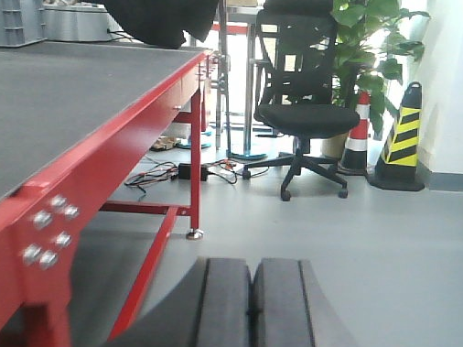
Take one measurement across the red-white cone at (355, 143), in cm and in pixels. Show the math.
Actual size ≈ 53.0 cm
Edges: (351, 174), (363, 90)
Apparent size = √((363 − 351)² + (174 − 90)²) = 85 px
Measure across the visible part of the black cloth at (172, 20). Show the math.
Actual size ≈ 43.8 cm
Edges: (116, 20), (212, 20)
Apparent size = 212 − 116 = 96 px
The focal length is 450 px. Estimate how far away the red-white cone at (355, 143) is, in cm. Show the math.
Distance = focal length × actual size / apparent size = 450 × 53.0 / 85 = 280.6 cm
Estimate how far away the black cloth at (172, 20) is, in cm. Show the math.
Distance = focal length × actual size / apparent size = 450 × 43.8 / 96 = 205.3 cm
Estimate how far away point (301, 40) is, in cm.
276.7
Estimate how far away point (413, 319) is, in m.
1.56
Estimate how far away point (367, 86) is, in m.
2.75
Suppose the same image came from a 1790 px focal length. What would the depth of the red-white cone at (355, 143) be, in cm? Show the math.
Distance = focal length × actual size / apparent size = 1790 × 53.0 / 85 = 1116.1 cm
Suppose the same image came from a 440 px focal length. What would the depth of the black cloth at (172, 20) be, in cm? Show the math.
Distance = focal length × actual size / apparent size = 440 × 43.8 / 96 = 200.8 cm
